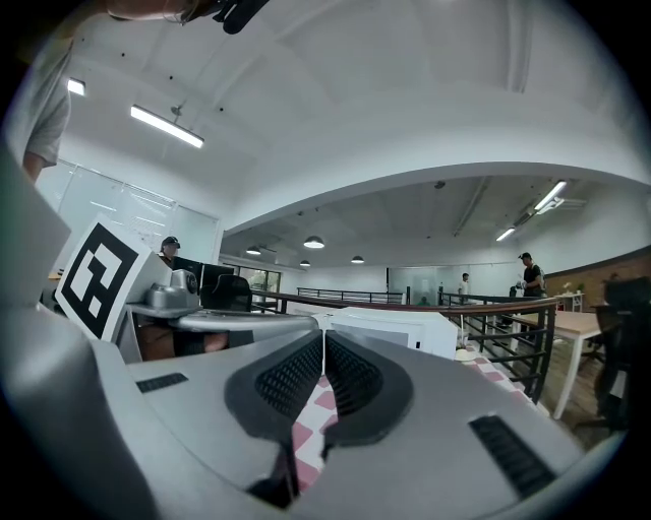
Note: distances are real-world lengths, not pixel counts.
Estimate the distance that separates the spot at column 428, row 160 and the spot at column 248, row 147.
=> 3.29 m
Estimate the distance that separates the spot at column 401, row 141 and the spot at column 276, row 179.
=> 1.94 m
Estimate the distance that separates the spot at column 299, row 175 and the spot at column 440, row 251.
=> 5.23 m
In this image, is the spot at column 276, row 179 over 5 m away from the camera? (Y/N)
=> N
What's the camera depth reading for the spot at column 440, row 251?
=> 4.68 m
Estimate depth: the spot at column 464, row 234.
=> 4.33 m
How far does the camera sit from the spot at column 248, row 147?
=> 2.60 m
